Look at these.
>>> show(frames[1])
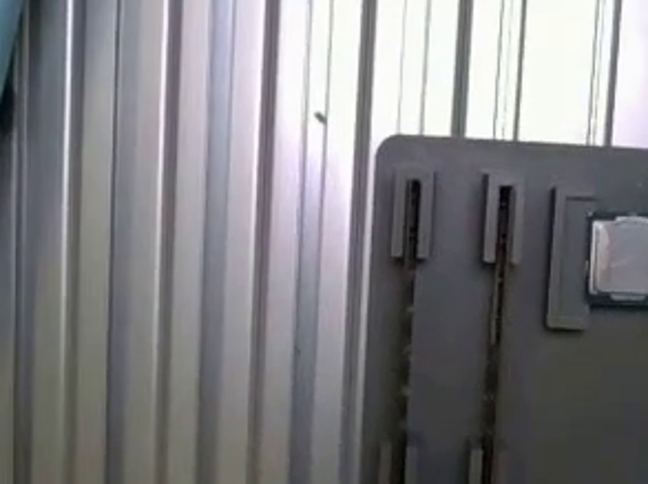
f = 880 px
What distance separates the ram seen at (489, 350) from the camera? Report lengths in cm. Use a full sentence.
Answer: The ram seen at (489, 350) has a depth from the camera of 35.5 centimeters.
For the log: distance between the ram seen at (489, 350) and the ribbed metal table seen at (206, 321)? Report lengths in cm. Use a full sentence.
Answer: The estimated distance from the ribbed metal table seen at (206, 321) to the ram seen at (489, 350) is 12.0 centimeters.
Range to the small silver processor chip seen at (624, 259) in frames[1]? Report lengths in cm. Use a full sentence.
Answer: The picture puts the small silver processor chip seen at (624, 259) in frames[1] at a depth of 34.0 centimeters.
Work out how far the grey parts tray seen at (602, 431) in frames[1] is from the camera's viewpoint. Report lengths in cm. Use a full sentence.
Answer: The depth at the grey parts tray seen at (602, 431) in frames[1] is 35.3 centimeters.
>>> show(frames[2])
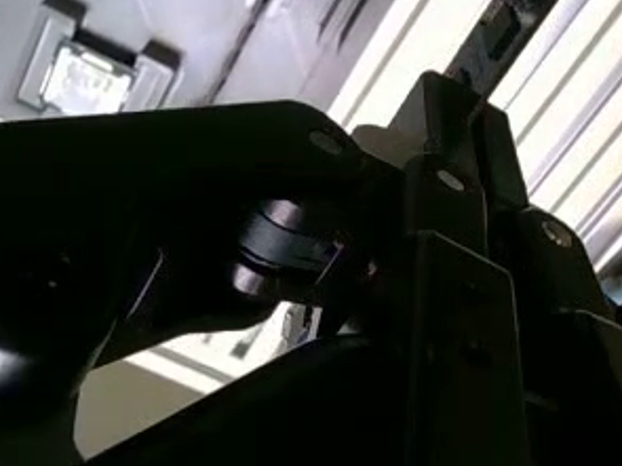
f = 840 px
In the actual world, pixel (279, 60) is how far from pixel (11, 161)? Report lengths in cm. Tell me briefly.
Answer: From pixel (279, 60) to pixel (11, 161) it is 31.7 centimeters.
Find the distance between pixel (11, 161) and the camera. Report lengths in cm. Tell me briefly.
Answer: The distance between the lens and pixel (11, 161) is 8.4 centimeters.
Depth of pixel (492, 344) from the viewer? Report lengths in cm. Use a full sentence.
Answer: From the viewpoint of this photo, pixel (492, 344) is 8.3 centimeters away.
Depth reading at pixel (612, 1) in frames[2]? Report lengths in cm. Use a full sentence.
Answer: The distance between the camera and pixel (612, 1) in frames[2] comes out to 36.2 centimeters.
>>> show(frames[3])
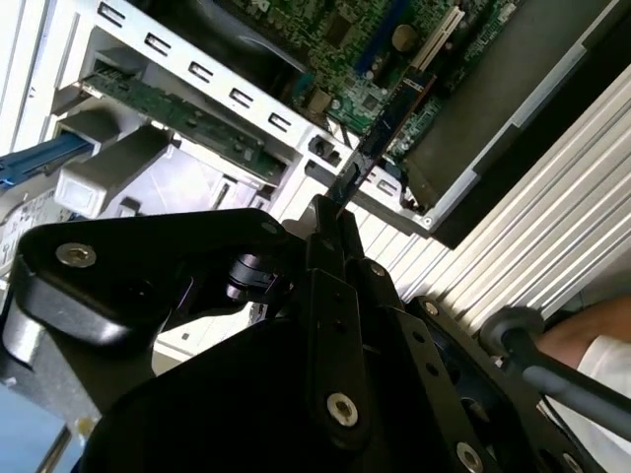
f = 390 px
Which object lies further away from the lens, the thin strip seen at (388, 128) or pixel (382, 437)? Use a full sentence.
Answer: Between pixel (382, 437) and the thin strip seen at (388, 128), the one that lies farther from the camera is the thin strip seen at (388, 128).
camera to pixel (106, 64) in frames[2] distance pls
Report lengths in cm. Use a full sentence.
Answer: Looking through the camera, pixel (106, 64) in frames[2] is about 39.1 centimeters away.
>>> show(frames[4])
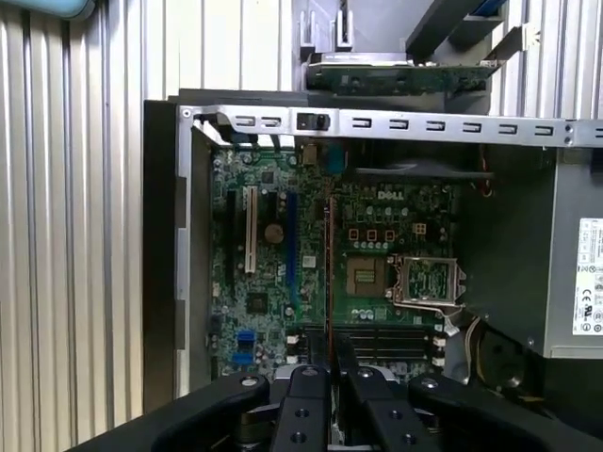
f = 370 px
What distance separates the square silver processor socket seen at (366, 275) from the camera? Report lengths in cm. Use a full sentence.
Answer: The distance from the camera to the square silver processor socket seen at (366, 275) is 38.4 centimeters.
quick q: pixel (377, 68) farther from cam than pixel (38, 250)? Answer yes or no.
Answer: No.
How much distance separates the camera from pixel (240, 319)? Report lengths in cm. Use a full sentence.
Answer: The distance between the camera and pixel (240, 319) comes out to 38.7 centimeters.
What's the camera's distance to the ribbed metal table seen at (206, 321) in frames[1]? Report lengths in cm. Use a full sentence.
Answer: The ribbed metal table seen at (206, 321) in frames[1] has a depth from the camera of 37.6 centimeters.
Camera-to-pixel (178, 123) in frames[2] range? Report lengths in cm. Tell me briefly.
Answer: The depth at pixel (178, 123) in frames[2] is 9.9 centimeters.
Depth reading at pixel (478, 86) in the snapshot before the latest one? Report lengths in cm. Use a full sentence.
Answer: Relative to the camera, pixel (478, 86) in the snapshot before the latest one sits at a depth of 31.0 centimeters.
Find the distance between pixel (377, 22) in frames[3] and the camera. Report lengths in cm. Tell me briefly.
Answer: The depth of pixel (377, 22) in frames[3] is 31.5 centimeters.
